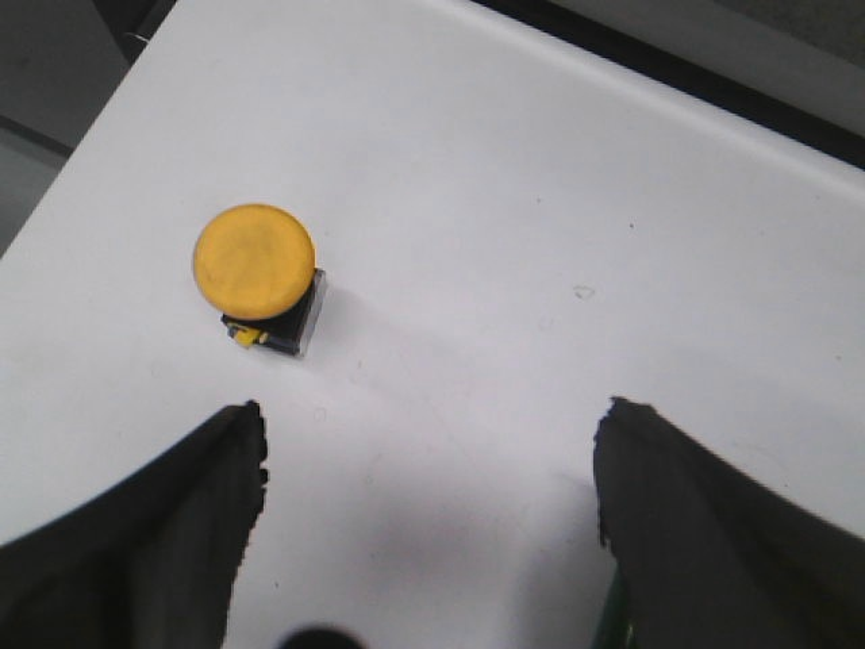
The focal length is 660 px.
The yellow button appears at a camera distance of 214 millimetres.
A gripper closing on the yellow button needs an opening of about 38 millimetres.
